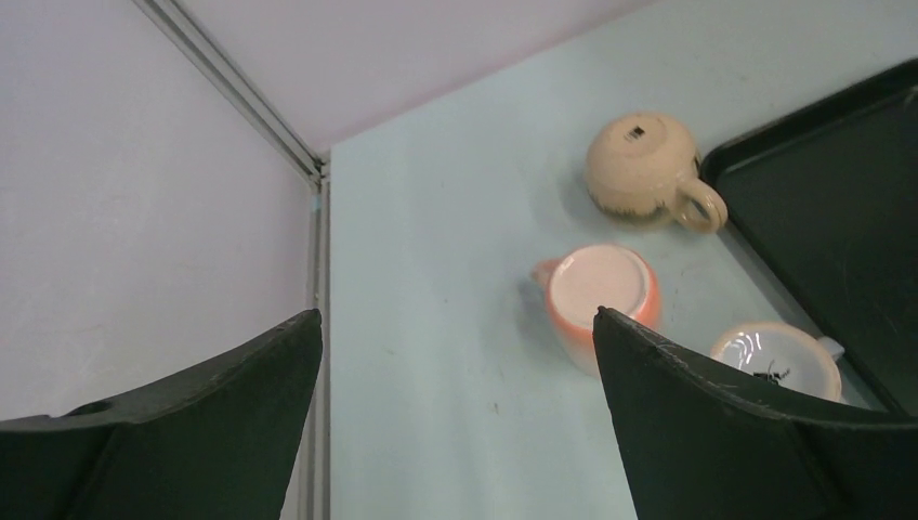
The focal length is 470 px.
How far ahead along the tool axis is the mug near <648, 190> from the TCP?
around 8.6 inches
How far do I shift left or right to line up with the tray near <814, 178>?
right by 12.6 inches
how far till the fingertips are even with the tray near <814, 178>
around 9.6 inches
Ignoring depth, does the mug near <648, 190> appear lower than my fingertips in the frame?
no
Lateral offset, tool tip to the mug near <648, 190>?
right by 6.3 inches
